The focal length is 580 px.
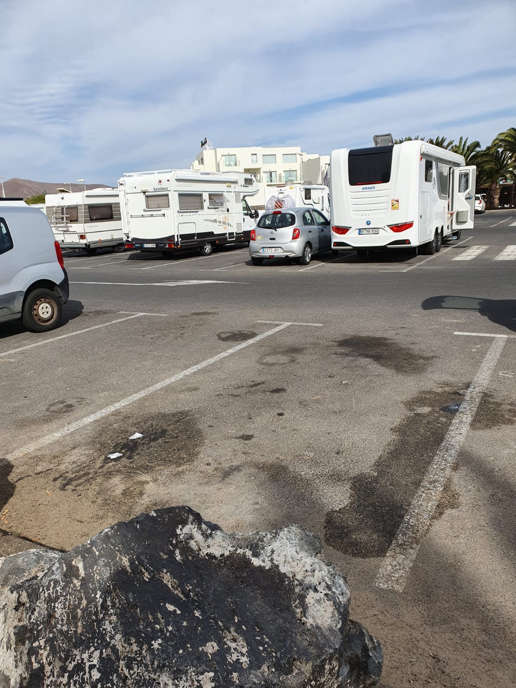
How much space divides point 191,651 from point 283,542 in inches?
20.4

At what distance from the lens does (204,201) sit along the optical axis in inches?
892

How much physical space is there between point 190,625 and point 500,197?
224 ft

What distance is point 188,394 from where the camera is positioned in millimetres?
6176

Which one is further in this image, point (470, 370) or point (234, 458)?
point (470, 370)

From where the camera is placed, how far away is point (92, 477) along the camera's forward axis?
439 centimetres

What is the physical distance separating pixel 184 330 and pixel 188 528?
7.32 m

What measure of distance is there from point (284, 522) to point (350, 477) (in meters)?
0.76

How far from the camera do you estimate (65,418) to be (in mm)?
5695

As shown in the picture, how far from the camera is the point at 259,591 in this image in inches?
78.7

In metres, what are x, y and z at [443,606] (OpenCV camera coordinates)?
(0.91, 1.29, 2.87)

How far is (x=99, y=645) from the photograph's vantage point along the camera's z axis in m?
1.83

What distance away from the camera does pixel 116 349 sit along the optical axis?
833 centimetres

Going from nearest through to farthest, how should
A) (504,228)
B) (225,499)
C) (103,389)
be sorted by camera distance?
(225,499), (103,389), (504,228)

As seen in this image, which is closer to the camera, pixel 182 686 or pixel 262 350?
pixel 182 686

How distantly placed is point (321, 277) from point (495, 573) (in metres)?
12.4

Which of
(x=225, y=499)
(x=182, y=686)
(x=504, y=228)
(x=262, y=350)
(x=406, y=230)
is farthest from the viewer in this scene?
(x=504, y=228)

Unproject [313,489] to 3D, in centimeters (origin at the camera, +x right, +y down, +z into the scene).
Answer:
(38, 101, 404)

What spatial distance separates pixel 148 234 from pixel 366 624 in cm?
2045

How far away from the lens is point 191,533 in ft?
7.08

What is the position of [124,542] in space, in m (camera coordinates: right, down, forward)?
(-0.48, 0.71, 2.09)

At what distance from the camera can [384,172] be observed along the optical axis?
53.1ft

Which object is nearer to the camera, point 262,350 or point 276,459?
point 276,459
